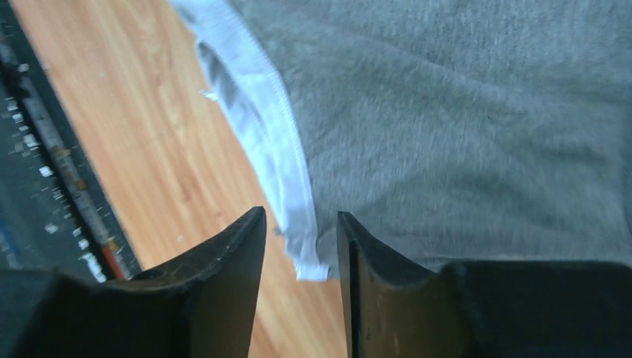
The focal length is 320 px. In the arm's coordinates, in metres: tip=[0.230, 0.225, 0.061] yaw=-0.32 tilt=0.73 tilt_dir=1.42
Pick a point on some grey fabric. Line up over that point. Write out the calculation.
Grey fabric: at (459, 96)
Where the gripper would land: (310, 200)
Offset right in the picture ≈ 0.077 m
Offset up in the picture ≈ 0.055 m
Picture right, in the arm's axes = (cos(yaw), sin(yaw)) = (cos(-0.32), sin(-0.32)) = (0.949, -0.315)
Picture up, in the arm's axes = (-sin(yaw), cos(yaw)) = (0.315, 0.949)
Move = offset right × picture right + offset up × picture up = 0.077 × (0.949, -0.315) + 0.055 × (0.315, 0.949) = (0.090, 0.028) m
Goal = tip + move = (0.230, 0.225) + (0.090, 0.028) = (0.320, 0.253) m
Length of the move = √(0.090² + 0.028²) = 0.094 m
Lined up already (within 0.02 m)? 0.094 ≥ 0.02, so no
